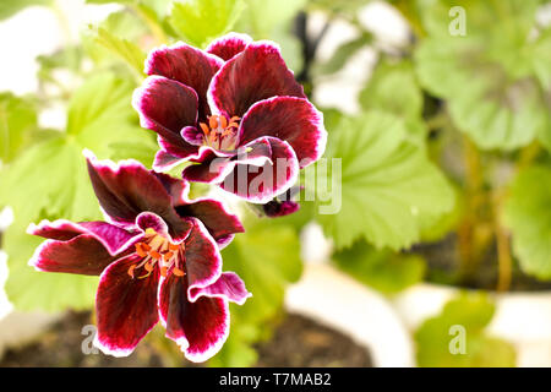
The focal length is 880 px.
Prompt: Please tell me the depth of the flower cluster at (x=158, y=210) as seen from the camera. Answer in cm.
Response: The depth is 25.3 centimetres.

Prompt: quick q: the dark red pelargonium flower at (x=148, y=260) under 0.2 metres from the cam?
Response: nope

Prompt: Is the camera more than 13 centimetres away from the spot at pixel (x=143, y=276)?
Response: yep

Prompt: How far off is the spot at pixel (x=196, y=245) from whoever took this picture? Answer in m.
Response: About 0.253 metres from the camera.

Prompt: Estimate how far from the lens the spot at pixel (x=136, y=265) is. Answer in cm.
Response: 26.7 centimetres.

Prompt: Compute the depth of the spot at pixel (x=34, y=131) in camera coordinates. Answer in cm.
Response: It's roughly 35.9 centimetres from the lens.

